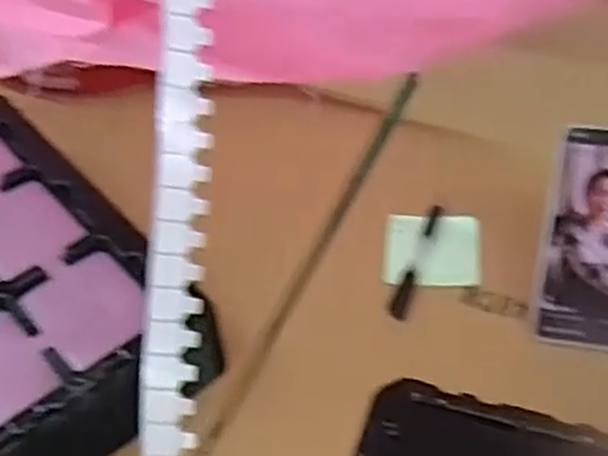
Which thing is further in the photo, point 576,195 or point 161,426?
point 576,195

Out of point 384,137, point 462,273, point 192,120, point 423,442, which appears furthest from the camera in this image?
point 384,137

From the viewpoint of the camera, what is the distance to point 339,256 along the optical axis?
2.383ft

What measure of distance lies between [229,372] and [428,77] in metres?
0.361

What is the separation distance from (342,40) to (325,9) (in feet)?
0.121

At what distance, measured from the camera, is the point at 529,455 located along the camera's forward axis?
0.581 m

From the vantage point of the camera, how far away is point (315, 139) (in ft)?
2.634

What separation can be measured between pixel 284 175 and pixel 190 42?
11.32 inches

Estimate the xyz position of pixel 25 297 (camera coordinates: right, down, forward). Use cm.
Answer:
(-19.9, 4.9, 61.7)

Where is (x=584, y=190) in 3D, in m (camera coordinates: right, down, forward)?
(0.202, -0.027, 0.615)

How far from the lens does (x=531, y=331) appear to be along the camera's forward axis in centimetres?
66.0

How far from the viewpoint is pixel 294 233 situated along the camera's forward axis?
0.720 meters

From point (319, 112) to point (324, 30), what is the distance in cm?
7.9

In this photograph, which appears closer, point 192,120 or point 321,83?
point 192,120

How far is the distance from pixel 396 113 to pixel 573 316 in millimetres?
296

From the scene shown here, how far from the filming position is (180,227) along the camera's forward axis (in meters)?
0.512

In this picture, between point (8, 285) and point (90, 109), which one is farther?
point (90, 109)

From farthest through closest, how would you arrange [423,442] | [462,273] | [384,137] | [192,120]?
[384,137]
[462,273]
[423,442]
[192,120]

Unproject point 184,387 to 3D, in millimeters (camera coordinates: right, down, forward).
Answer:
(-72, 95, 513)

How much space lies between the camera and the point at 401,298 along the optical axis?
68.3cm

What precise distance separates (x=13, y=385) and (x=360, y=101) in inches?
17.32

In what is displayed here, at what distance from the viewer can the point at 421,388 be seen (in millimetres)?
610

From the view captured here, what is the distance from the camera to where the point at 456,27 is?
31.20 inches
